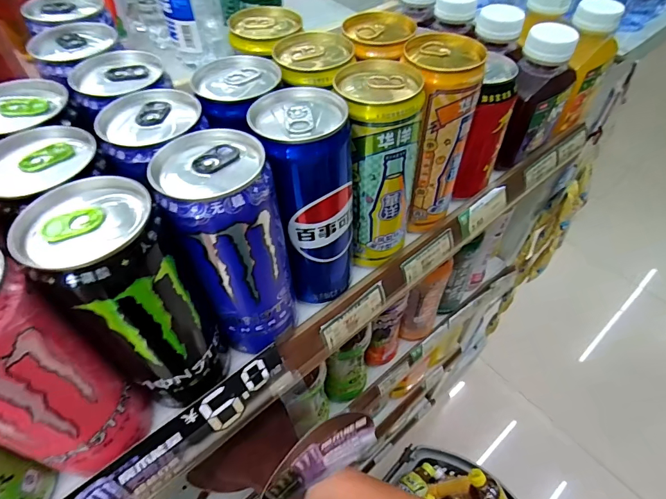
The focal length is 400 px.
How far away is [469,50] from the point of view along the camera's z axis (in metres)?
0.26

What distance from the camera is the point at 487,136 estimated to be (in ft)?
1.07

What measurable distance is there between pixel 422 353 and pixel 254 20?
1.570ft

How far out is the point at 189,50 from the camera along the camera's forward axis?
511 millimetres

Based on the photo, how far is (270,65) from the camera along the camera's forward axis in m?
0.26

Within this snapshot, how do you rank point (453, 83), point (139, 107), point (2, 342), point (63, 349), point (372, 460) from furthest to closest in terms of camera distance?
point (372, 460) → point (453, 83) → point (139, 107) → point (63, 349) → point (2, 342)

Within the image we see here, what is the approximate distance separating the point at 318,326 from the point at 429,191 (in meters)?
0.14

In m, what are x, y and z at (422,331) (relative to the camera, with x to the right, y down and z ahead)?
(0.129, 0.118, 0.569)

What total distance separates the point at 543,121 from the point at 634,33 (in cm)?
28.6

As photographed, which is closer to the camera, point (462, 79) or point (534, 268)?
point (462, 79)

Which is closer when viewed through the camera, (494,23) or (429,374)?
(494,23)

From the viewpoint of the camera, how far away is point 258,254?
210 millimetres

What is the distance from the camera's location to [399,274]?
336mm

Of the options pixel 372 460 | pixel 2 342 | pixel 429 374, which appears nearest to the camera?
pixel 2 342

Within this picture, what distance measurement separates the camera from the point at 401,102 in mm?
234

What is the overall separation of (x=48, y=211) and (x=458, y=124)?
0.24 m

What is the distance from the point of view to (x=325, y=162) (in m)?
0.23

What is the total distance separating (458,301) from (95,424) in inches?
19.85

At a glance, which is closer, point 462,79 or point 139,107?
point 139,107

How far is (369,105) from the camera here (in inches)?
9.32

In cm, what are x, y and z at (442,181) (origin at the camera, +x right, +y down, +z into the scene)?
(8.5, -5.2, 30.9)

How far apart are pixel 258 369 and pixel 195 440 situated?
0.193 ft

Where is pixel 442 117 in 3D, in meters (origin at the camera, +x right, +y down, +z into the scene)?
(0.072, -0.087, 0.264)
